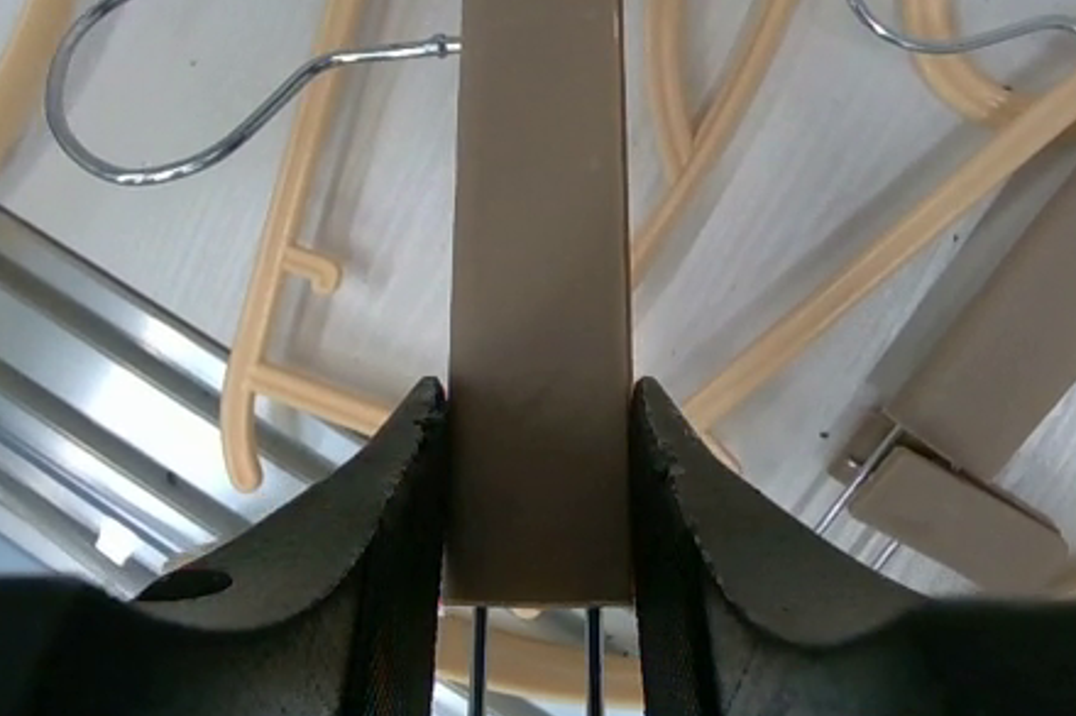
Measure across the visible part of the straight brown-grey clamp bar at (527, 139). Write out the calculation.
Actual size ≈ 2.5 cm
Opposite edges: (458, 139), (622, 139)
Apparent size = 622 − 458 = 164 px
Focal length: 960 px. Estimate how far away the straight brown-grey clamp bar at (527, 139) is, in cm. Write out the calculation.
Distance from the camera = focal length × actual size / apparent size = 960 × 2.5 / 164 = 14.6 cm
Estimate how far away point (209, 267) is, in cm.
27.2
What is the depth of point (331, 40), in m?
0.257
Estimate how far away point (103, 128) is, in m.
0.274
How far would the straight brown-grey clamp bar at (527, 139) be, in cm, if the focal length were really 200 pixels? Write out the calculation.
Distance from the camera = focal length × actual size / apparent size = 200 × 2.5 / 164 = 3.0 cm
